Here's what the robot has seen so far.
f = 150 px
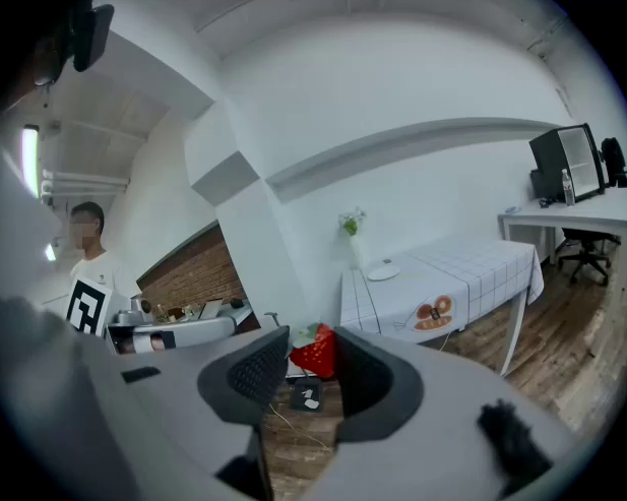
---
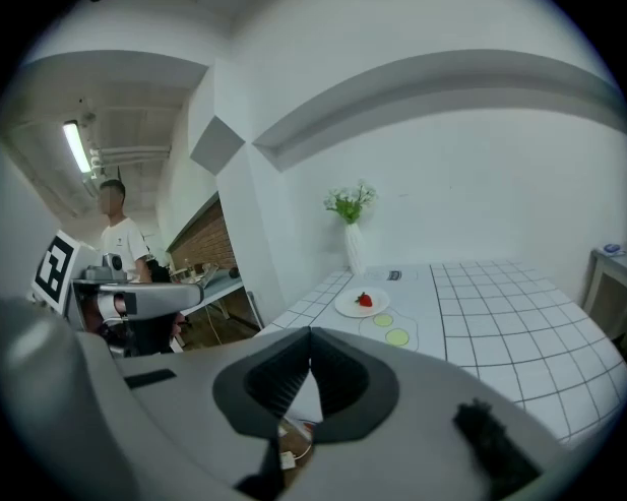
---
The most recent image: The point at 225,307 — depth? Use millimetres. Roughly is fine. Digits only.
1932

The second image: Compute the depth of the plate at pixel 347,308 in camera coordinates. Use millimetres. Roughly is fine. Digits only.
397

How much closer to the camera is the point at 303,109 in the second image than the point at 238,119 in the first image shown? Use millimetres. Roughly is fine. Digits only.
250

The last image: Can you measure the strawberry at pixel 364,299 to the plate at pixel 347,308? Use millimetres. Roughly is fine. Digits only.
53

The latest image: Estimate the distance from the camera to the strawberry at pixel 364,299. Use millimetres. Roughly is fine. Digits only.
388

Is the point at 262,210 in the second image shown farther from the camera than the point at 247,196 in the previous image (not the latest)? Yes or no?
No

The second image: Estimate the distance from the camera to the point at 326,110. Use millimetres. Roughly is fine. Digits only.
524

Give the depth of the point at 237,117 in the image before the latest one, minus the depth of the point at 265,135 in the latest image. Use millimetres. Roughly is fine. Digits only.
119

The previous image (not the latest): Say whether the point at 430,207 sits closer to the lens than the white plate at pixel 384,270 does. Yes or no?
No

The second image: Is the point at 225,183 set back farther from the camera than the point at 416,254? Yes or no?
Yes

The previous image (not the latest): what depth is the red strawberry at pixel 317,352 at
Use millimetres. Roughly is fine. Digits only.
95

